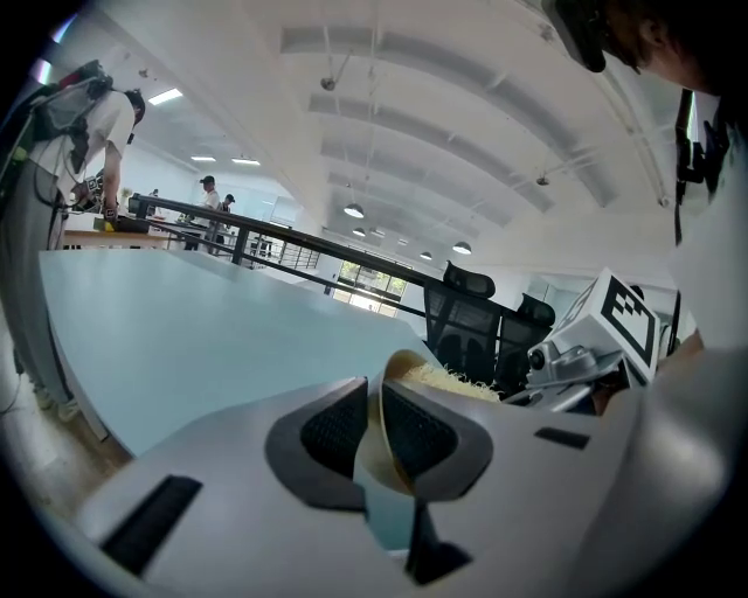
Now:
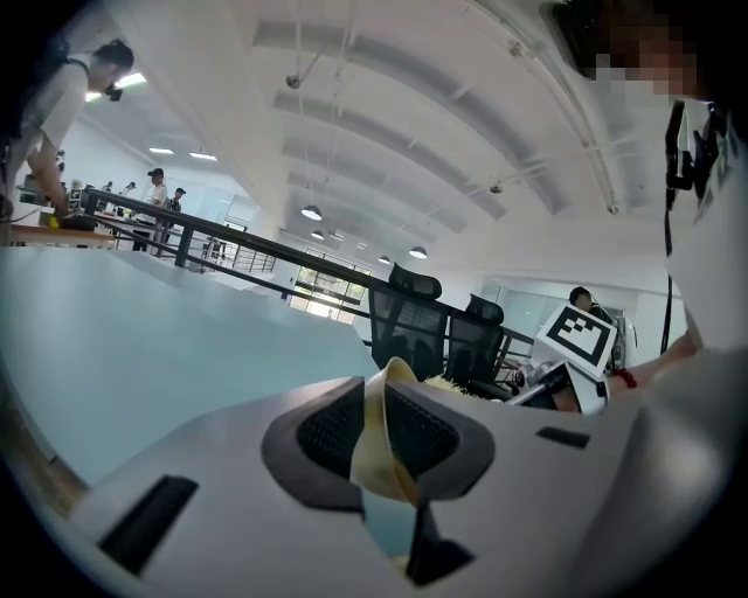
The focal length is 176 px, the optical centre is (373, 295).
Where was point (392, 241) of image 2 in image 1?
[434, 236]
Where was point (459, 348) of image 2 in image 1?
[508, 349]
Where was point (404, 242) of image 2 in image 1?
[447, 237]
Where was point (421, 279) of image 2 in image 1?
[474, 277]
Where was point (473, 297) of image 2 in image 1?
[526, 296]
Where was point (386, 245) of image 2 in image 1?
[428, 241]
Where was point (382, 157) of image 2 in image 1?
[422, 151]
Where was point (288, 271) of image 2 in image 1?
[330, 267]
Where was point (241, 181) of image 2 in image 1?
[284, 183]
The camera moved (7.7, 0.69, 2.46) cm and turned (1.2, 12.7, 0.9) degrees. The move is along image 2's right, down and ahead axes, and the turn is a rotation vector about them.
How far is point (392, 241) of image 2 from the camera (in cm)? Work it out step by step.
Match in image 1: (434, 236)
Lens distortion: small
Corrected for the turn = (434, 236) rotated by (-1.2, -12.7, -0.9) degrees = (392, 242)
Disparity in y = 242 - 241 = 1 px, too small to triangulate
Estimated depth ~ 638.8 cm
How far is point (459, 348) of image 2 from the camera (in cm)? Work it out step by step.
Match in image 1: (508, 349)
Lens distortion: too large to triangulate
Estimated depth ~ 110.2 cm
